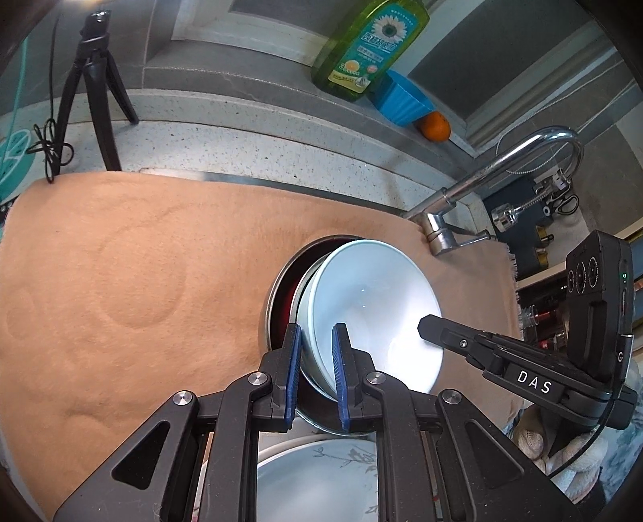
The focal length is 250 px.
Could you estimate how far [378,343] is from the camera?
17.3cm

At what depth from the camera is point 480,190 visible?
556 mm

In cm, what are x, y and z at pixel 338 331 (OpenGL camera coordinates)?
(1.0, -3.0, -11.1)

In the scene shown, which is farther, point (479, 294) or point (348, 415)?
point (479, 294)

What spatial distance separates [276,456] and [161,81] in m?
0.414

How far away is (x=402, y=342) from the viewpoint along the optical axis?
17.1 cm

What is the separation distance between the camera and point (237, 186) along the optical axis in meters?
0.238

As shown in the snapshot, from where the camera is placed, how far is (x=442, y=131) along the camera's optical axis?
1.259ft

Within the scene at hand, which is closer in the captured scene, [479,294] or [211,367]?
[211,367]

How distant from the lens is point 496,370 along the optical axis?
9.8 centimetres

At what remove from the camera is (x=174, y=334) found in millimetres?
164

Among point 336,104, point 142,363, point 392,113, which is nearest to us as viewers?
point 142,363

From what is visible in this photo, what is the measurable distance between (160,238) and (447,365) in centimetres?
37.8

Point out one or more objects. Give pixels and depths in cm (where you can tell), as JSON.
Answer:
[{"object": "chrome tap", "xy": [474, 179], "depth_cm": 27.2}, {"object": "pale blue bowl", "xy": [373, 304], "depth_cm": 17.6}, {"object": "green soap bottle", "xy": [361, 43]}, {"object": "orange", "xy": [434, 126], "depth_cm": 38.3}, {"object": "tan cloth", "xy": [140, 281], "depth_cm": 16.4}, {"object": "black tripod", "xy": [96, 80]}]

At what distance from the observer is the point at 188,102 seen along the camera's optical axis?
24.3cm

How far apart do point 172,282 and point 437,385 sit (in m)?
0.330

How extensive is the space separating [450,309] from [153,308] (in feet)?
1.238

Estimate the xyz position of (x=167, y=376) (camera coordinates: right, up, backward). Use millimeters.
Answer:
(-114, -83, -150)
